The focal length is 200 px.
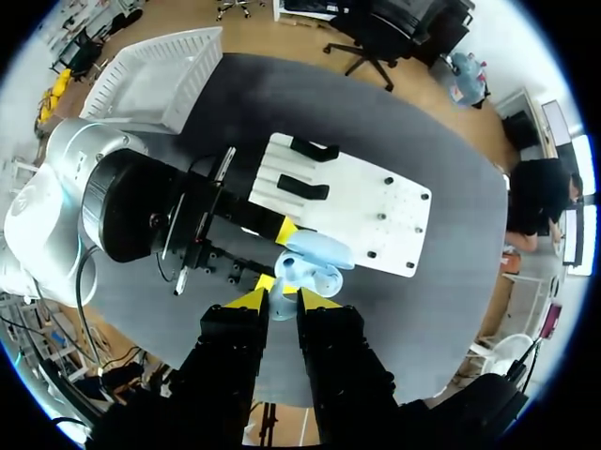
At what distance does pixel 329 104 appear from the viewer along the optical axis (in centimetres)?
30.4

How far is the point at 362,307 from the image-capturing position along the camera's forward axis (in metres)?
0.285

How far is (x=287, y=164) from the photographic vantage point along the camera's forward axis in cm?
28.8

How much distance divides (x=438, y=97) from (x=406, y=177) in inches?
66.34

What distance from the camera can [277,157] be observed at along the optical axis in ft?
0.945

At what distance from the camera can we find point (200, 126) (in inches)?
11.69

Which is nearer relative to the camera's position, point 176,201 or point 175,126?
point 176,201

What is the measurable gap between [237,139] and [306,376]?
43.3 centimetres

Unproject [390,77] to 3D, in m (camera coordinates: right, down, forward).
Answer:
(0.789, -1.108, 1.114)

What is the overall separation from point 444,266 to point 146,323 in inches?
23.47

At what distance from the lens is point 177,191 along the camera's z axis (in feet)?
0.416

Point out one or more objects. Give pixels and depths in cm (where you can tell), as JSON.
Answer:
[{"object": "open case", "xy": [314, 259], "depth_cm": 13.1}, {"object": "small pale earbud", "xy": [282, 307]}]

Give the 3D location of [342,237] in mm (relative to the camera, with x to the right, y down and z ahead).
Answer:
(78, 28, 285)

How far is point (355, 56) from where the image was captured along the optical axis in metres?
1.117

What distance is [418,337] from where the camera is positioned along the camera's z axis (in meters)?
0.284

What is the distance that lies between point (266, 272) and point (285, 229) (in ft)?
0.119

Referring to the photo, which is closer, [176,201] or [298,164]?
[176,201]

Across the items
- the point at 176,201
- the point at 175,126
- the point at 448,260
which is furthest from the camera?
the point at 448,260
